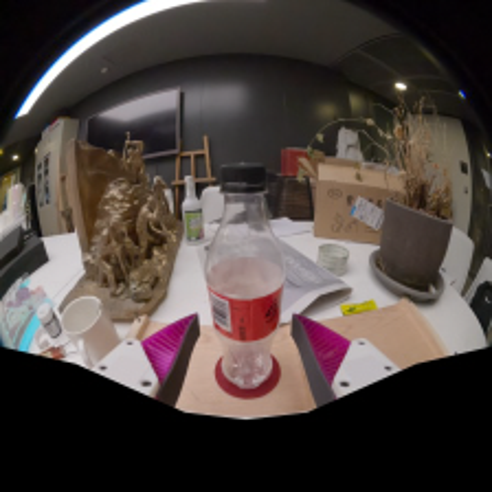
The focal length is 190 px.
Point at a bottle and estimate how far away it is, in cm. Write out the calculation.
Location: (244, 273)
Opposite edges: (206, 281), (285, 270)
Apparent span = √((285 - 206)² + (281 - 270)²) = 80 px
Physical span ≈ 5.5 cm
Depth = focal length · physical span / apparent span = 190 · 5.5 / 80 = 13.1 cm
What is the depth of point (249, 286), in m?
0.123
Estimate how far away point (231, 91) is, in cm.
171.9
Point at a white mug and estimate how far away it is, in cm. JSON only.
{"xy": [99, 334], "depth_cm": 17.8}
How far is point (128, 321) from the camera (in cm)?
29.2
